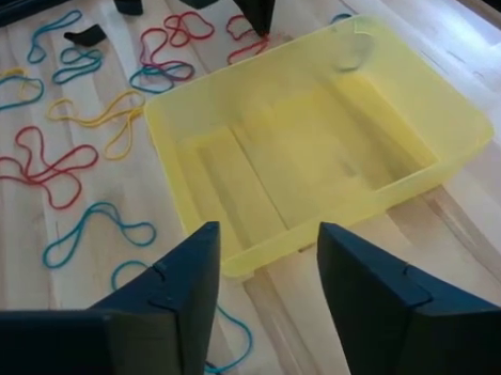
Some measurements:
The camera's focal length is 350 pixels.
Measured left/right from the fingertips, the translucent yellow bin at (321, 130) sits 7.2 centimetres right.
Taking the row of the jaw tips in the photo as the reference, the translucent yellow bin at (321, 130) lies above it.
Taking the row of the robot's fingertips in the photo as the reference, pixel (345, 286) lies below it.
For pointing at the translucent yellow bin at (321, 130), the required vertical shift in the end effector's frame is down.
